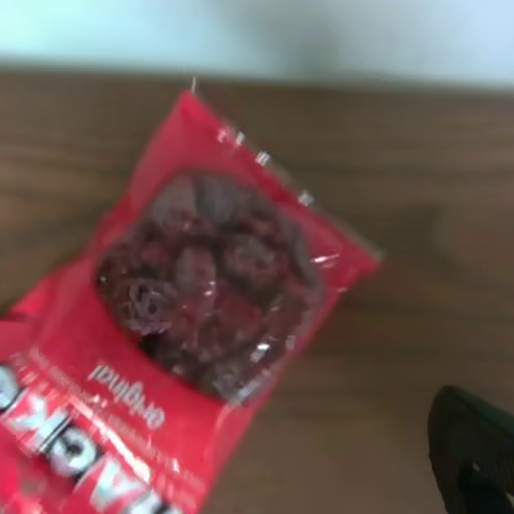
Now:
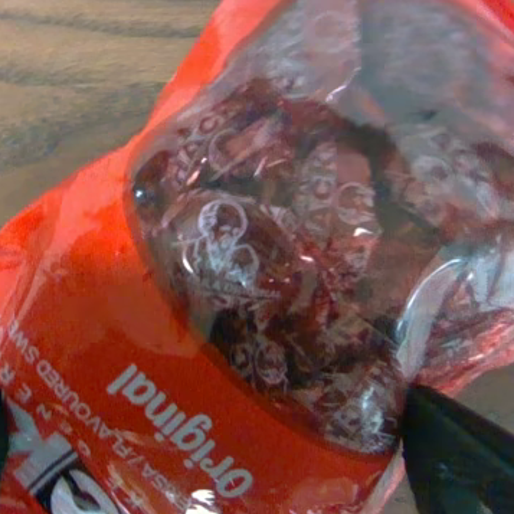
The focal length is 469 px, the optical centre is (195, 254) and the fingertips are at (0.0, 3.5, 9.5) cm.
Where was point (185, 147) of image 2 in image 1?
[119, 255]
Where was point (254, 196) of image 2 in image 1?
[155, 278]
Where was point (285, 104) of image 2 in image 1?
[170, 231]
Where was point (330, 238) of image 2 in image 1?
[195, 294]
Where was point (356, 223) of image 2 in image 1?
[207, 285]
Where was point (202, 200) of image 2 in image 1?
[130, 282]
